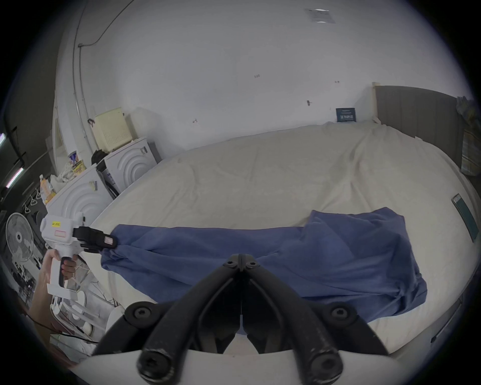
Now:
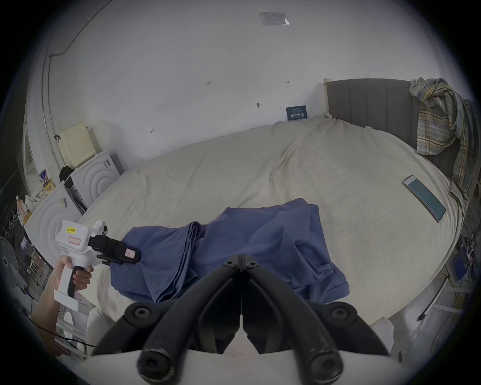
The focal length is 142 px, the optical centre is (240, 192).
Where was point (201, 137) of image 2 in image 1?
[247, 132]
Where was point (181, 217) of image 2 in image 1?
[249, 215]
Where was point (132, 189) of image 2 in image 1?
[174, 178]
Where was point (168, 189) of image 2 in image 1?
[224, 182]
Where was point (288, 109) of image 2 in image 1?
[337, 110]
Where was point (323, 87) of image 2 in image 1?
[372, 90]
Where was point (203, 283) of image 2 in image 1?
on the gripper
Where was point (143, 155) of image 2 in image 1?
[183, 145]
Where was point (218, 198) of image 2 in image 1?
[293, 198]
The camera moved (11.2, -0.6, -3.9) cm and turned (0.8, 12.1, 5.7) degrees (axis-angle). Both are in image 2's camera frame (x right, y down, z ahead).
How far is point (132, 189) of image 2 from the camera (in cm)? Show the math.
Match in image 1: (174, 178)
Lens distortion: too large to triangulate
Depth: about 62.7 cm
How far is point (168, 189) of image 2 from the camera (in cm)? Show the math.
Match in image 1: (224, 182)
Lens distortion: too large to triangulate
Depth: about 48.8 cm
